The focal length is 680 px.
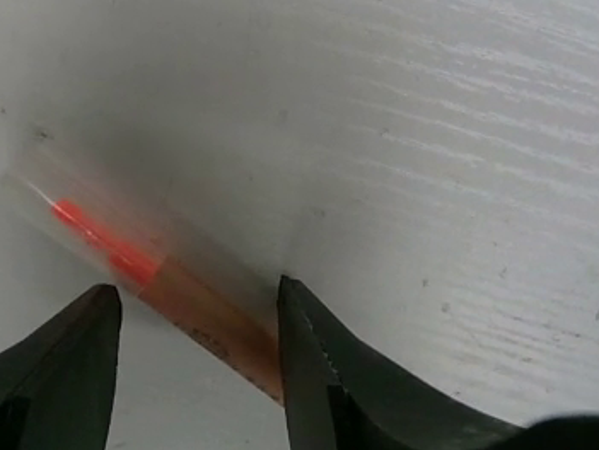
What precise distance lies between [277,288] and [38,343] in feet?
0.20

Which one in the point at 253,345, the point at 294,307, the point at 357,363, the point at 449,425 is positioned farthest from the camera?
the point at 253,345

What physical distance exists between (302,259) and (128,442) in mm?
68

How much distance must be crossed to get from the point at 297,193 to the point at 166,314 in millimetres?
42

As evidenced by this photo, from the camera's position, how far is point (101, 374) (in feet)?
0.39

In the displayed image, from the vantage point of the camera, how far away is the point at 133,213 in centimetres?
14.6

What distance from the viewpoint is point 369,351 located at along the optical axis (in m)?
0.10

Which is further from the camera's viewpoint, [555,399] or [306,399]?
[555,399]

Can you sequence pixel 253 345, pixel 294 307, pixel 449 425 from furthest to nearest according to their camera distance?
pixel 253 345 → pixel 294 307 → pixel 449 425

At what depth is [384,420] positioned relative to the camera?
0.07 meters

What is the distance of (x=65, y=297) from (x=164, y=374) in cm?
3.0

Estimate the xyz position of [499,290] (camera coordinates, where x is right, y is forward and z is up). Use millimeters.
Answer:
(41, 147, -14)

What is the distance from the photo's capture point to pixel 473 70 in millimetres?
131

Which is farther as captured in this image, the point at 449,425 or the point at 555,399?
the point at 555,399

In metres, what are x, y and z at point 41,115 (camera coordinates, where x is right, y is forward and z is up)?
(-0.055, 0.138, 0.024)

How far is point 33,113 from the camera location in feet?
0.45

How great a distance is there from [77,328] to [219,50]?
0.198 feet

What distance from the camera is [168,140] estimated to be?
139 mm

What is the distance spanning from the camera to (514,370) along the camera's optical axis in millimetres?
154

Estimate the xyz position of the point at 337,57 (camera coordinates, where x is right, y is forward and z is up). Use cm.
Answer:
(0.7, 13.1, 3.2)

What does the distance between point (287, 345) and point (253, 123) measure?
45 millimetres

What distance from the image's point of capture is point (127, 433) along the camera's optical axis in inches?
6.61

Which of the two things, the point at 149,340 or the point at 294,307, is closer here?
the point at 294,307
